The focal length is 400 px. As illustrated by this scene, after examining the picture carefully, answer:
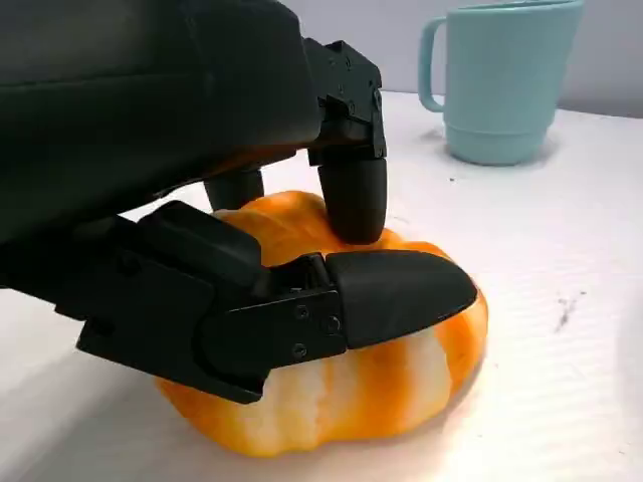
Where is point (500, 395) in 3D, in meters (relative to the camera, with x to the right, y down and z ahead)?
(0.056, 0.049, 0.126)

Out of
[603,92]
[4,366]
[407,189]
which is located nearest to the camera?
[4,366]

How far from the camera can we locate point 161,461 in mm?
118

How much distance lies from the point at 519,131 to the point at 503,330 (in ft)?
0.54

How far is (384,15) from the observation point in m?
0.46

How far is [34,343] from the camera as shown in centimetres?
16.8

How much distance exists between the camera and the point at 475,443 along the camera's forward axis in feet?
0.38

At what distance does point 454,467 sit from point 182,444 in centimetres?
8.2

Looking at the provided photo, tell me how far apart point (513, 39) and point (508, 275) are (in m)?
0.14

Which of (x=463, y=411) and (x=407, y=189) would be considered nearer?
(x=463, y=411)

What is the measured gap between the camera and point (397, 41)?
1.540ft

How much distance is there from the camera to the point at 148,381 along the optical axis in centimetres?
14.7

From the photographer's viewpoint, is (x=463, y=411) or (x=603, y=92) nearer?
(x=463, y=411)

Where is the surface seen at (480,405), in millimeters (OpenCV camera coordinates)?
(48, 51, 124)

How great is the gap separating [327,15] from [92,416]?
0.50 metres

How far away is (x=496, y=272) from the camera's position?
0.18 m

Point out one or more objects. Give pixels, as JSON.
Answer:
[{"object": "bread", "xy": [381, 386]}]

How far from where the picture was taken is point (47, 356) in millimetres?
161
